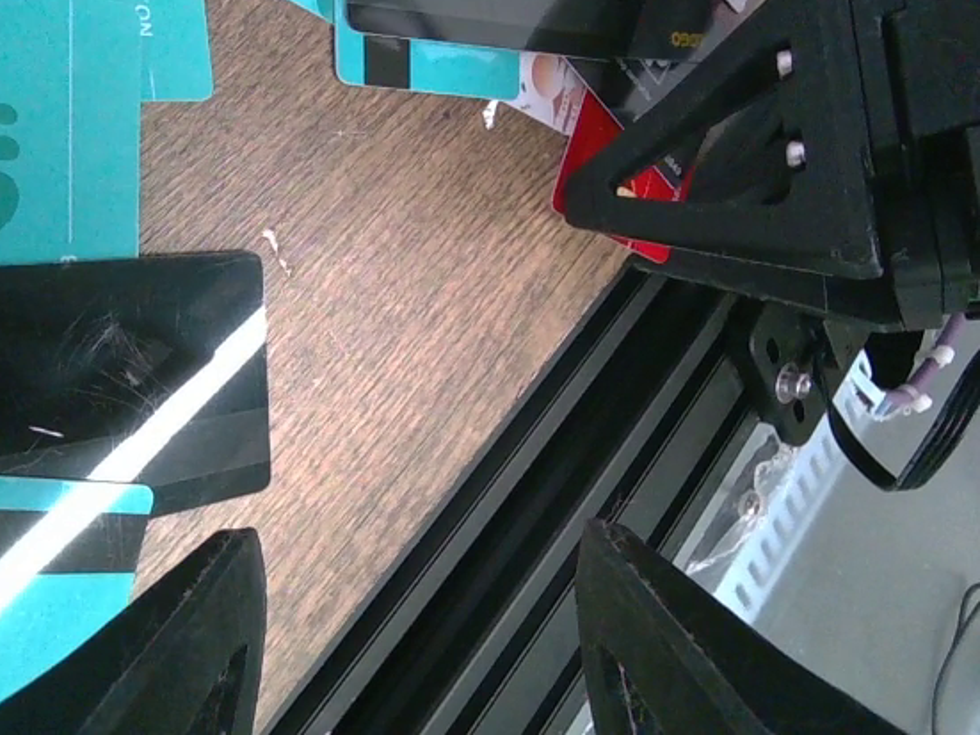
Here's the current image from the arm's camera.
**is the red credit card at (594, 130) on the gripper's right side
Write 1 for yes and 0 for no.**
1

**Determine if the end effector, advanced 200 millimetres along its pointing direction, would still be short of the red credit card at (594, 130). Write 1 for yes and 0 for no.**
0

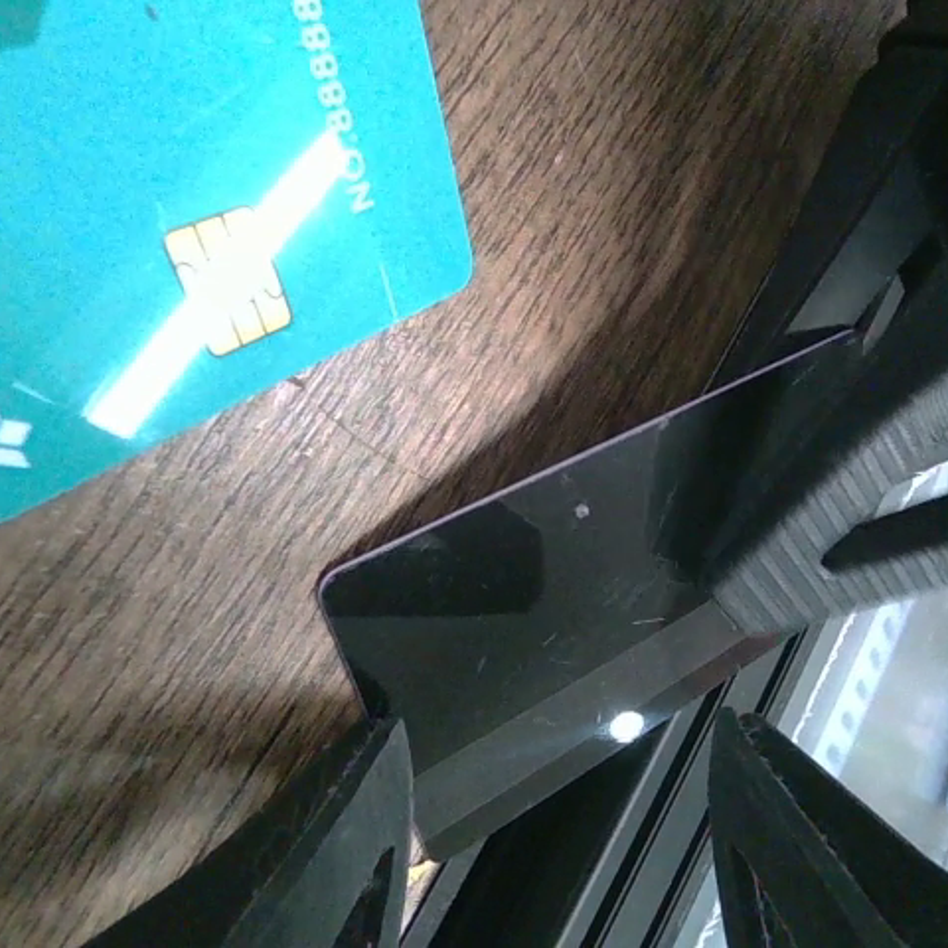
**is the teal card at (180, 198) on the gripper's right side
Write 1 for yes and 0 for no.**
0

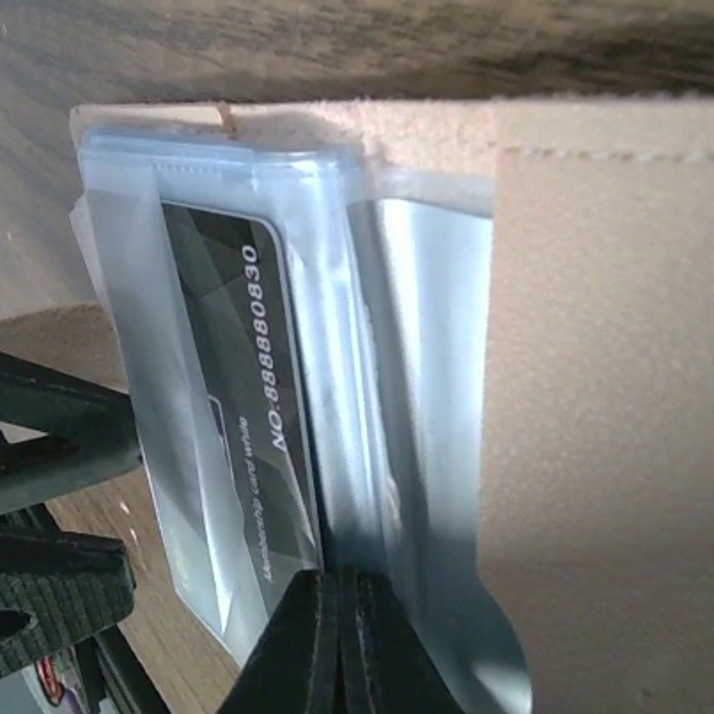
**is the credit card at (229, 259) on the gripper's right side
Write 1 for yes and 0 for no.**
0

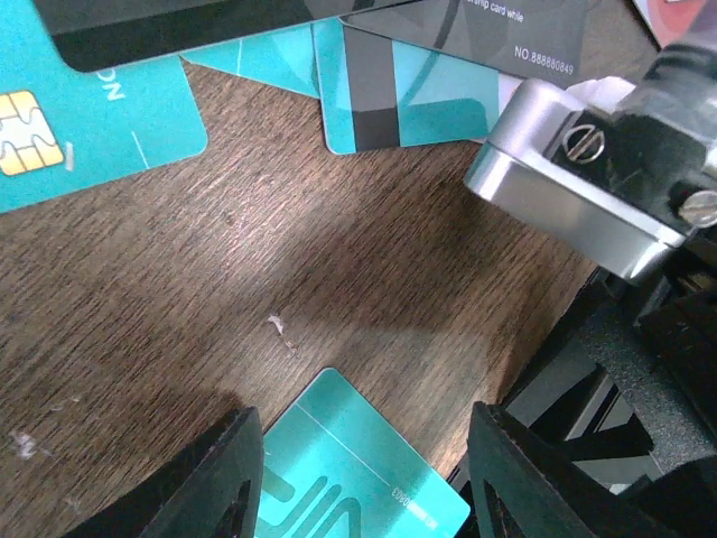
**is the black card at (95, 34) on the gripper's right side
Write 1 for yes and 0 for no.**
0

